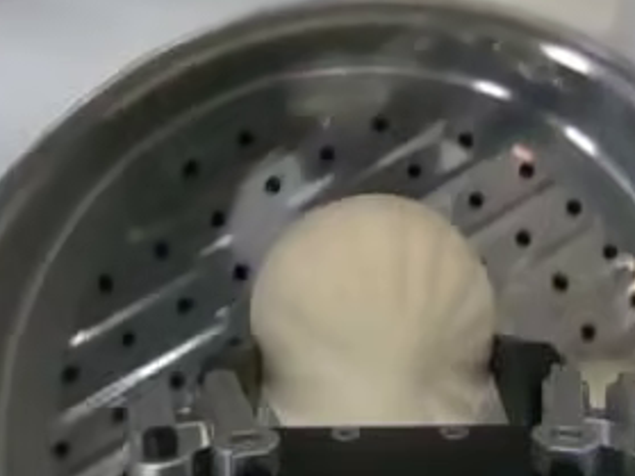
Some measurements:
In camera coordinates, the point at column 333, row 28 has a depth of 23.5 cm.
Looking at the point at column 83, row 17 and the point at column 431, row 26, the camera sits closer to the point at column 431, row 26.
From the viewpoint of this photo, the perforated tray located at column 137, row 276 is 29.2 cm away.
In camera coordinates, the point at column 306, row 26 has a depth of 23.0 cm.
